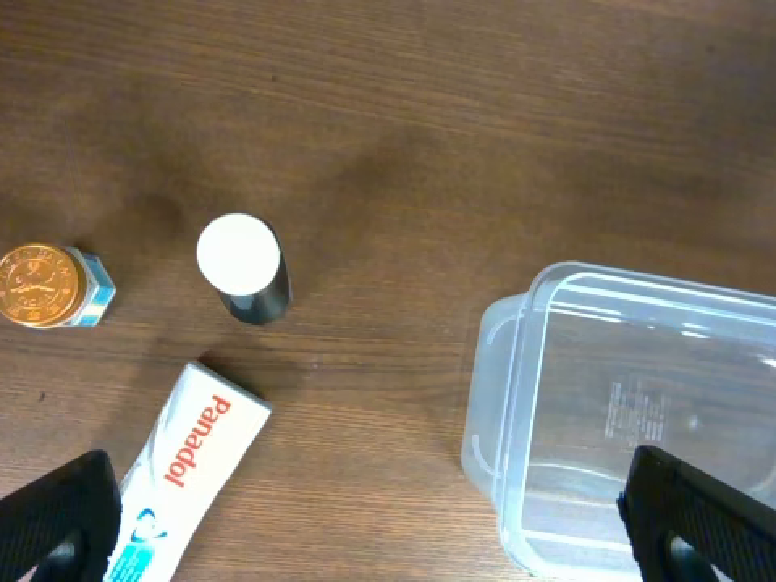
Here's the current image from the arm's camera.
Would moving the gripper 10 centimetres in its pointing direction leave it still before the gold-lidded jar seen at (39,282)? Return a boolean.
True
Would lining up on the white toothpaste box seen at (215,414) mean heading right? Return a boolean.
False
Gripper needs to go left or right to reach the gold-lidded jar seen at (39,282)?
Left.
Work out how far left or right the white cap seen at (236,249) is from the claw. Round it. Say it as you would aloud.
Left five centimetres.
